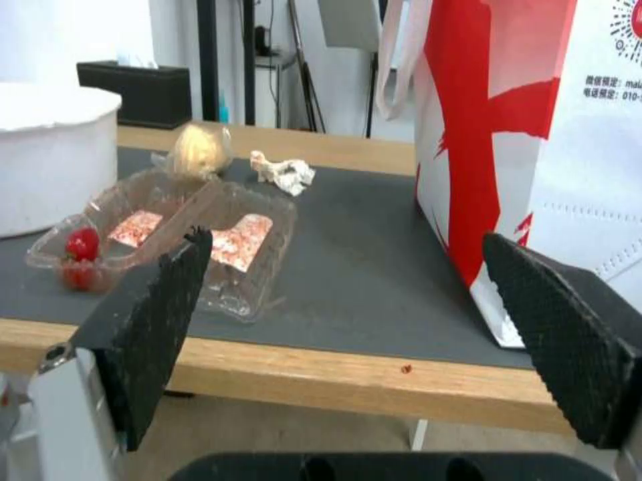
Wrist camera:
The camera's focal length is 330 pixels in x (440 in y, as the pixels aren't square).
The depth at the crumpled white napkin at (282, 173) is 529 millimeters.
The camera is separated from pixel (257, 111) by 1899 millimeters.
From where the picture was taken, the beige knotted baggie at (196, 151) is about 486 millimeters away.
